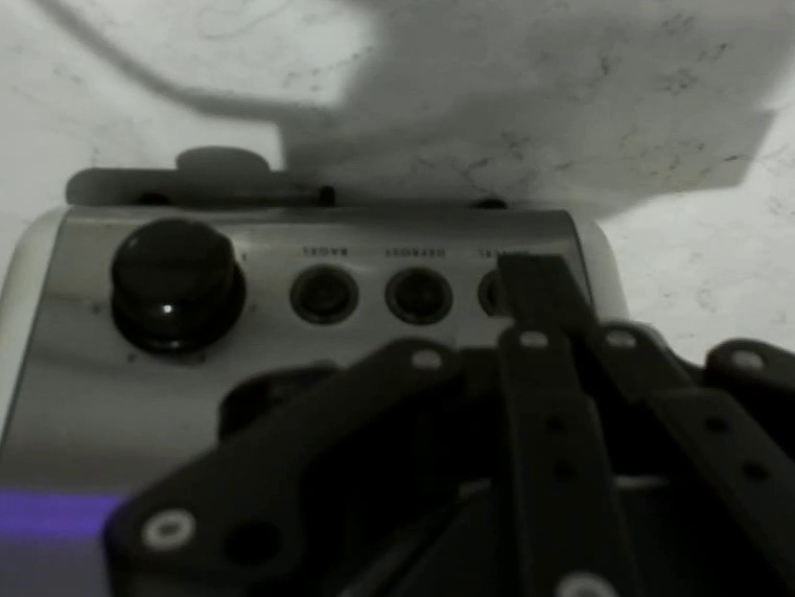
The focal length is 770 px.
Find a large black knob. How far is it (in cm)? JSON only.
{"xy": [178, 297], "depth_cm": 16.6}
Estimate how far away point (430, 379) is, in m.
0.115
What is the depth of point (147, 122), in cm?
19.4
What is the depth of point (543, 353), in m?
0.123
